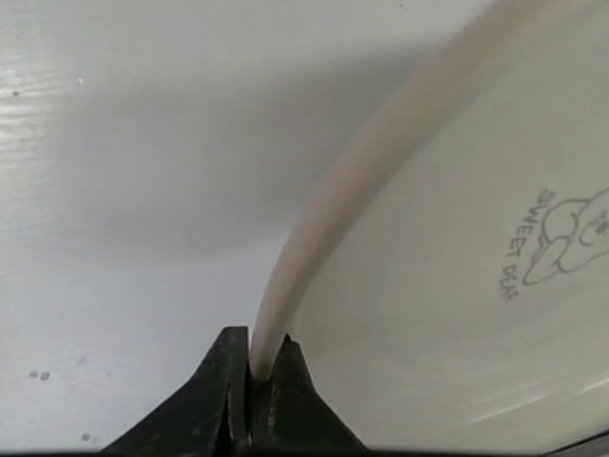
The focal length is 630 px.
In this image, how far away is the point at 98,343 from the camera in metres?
0.303

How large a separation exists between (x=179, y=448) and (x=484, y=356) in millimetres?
127

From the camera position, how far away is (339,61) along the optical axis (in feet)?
1.068

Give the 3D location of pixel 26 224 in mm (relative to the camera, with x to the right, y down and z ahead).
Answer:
(-127, -2, 285)

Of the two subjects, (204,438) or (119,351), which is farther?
(119,351)

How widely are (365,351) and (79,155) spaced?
18.6 centimetres

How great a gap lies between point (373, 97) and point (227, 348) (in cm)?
23.2

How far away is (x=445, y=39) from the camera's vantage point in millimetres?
344

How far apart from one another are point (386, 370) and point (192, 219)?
16.7 cm

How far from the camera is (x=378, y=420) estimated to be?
177mm

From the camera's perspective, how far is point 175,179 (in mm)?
305

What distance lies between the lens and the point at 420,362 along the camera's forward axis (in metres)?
0.174

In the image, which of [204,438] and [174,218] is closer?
[204,438]

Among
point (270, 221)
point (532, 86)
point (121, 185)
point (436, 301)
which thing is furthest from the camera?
point (270, 221)

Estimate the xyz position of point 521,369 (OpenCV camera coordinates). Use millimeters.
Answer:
(67, 44, 194)

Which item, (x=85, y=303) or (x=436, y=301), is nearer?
(x=436, y=301)

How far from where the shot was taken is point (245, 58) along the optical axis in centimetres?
30.8

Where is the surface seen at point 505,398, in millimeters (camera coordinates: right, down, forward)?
(64, 54, 198)

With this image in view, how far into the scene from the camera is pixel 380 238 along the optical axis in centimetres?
13.8

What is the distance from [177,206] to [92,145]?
4.8 centimetres

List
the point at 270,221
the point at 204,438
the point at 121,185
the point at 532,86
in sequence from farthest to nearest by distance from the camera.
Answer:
the point at 270,221
the point at 121,185
the point at 532,86
the point at 204,438

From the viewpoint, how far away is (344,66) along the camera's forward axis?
0.327 metres

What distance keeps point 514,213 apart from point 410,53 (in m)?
0.207
